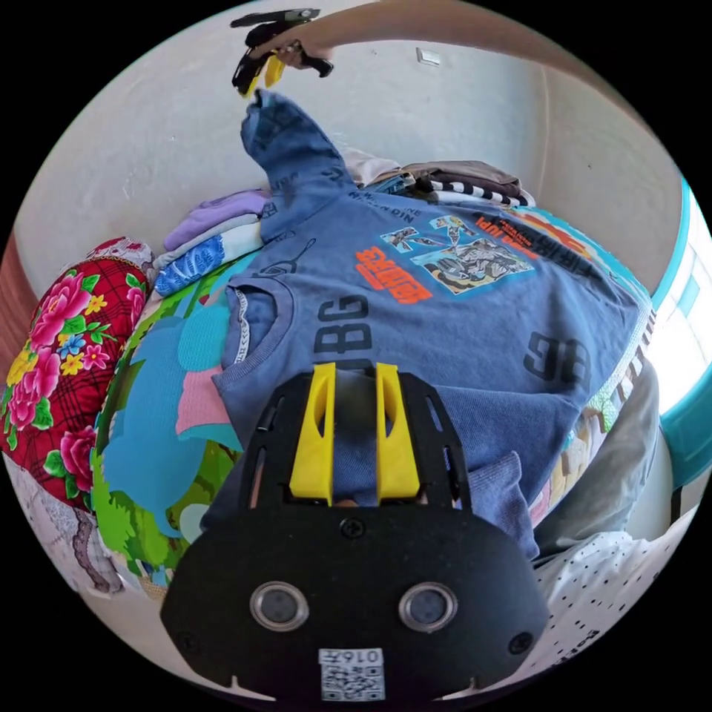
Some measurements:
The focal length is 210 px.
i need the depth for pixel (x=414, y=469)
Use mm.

Pixel (x=414, y=469) sits about 66 mm away.

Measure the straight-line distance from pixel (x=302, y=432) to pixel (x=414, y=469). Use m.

About 0.045 m.

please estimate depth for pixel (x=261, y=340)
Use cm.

I'd say 26.7 cm.

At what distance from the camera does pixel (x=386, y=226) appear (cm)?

Roughly 41.0 cm from the viewpoint.

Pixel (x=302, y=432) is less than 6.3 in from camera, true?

yep

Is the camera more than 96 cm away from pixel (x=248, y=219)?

nope

